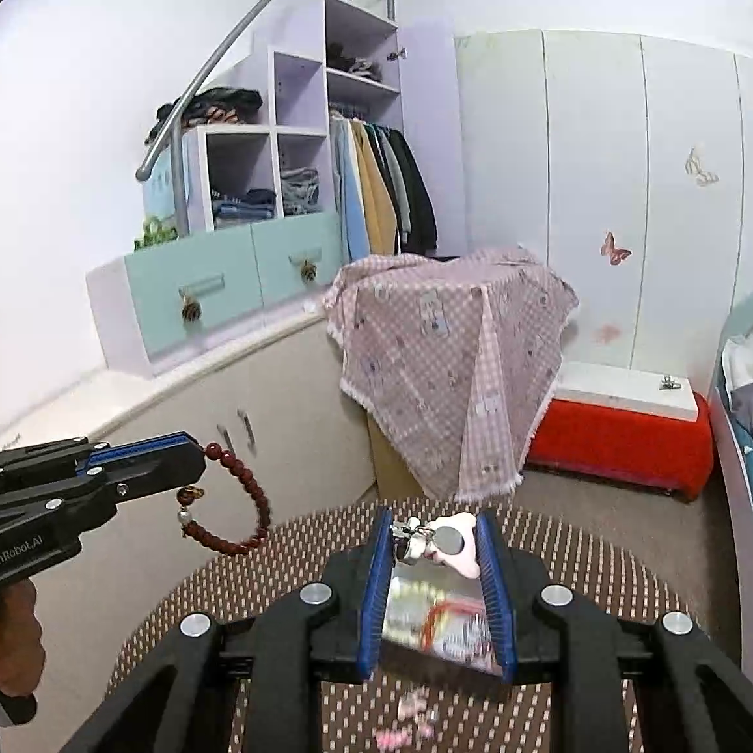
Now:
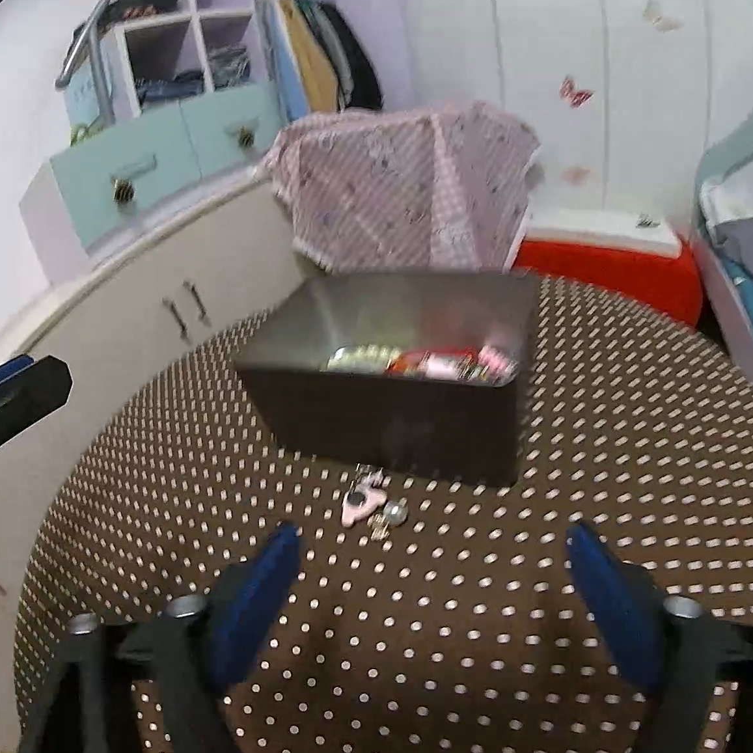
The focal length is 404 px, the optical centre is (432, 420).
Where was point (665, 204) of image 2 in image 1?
[689, 359]
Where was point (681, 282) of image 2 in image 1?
[695, 446]
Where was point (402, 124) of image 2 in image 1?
[455, 291]
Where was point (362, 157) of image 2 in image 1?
[414, 315]
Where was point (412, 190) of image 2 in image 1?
[456, 356]
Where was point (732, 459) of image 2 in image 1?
hidden
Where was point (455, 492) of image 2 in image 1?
[471, 706]
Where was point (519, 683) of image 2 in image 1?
out of view
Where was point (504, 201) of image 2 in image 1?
[538, 362]
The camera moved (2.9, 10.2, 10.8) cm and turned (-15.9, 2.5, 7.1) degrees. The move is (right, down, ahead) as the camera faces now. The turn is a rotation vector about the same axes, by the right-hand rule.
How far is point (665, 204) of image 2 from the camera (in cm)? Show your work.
In image 1: (689, 359)
Lens distortion: too large to triangulate
Estimated depth: about 120.8 cm
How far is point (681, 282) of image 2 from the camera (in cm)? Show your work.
In image 1: (695, 446)
Lens distortion: too large to triangulate
Estimated depth: about 111.4 cm
